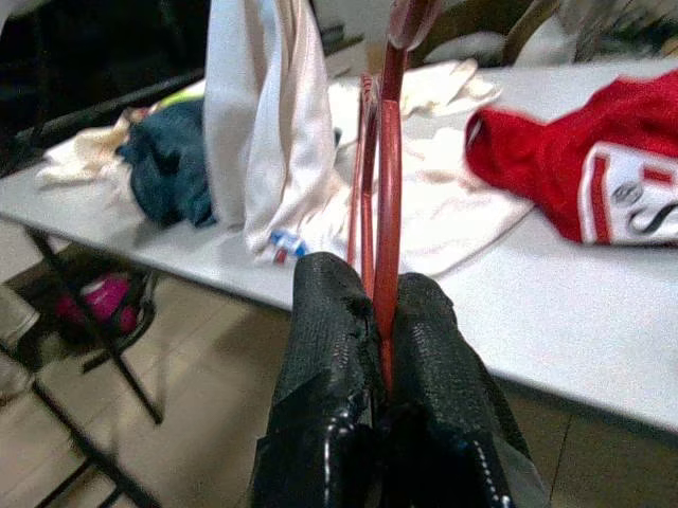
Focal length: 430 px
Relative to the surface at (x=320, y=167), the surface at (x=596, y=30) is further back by 84.1 cm.
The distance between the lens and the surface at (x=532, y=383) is 23.1 cm.
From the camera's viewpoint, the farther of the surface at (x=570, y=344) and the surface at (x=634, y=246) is the surface at (x=634, y=246).
